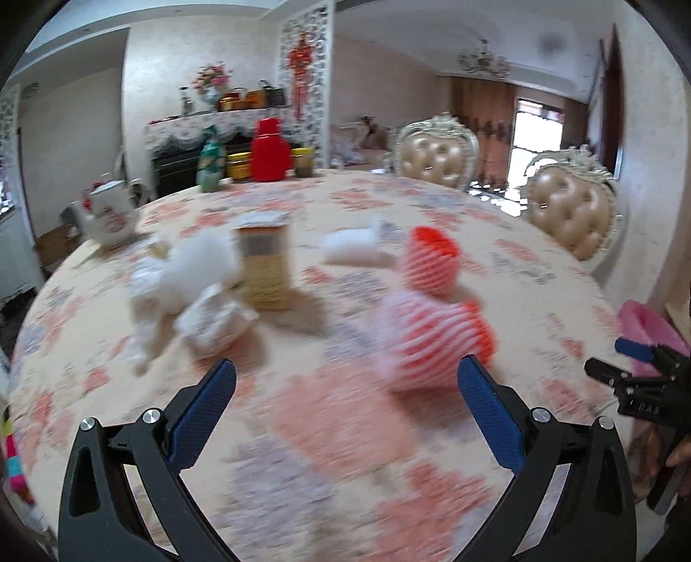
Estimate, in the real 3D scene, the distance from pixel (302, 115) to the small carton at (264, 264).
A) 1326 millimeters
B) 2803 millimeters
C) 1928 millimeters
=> B) 2803 millimeters
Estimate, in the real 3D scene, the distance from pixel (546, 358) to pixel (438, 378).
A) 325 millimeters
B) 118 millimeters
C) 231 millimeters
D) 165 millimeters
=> D) 165 millimeters
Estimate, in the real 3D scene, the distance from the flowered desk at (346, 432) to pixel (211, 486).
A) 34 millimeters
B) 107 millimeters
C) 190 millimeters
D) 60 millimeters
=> B) 107 millimeters
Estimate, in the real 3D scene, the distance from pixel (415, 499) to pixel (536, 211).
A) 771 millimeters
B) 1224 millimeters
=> B) 1224 millimeters
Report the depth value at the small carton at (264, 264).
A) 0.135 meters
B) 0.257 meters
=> B) 0.257 meters
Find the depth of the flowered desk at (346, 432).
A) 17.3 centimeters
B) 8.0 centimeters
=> A) 17.3 centimeters
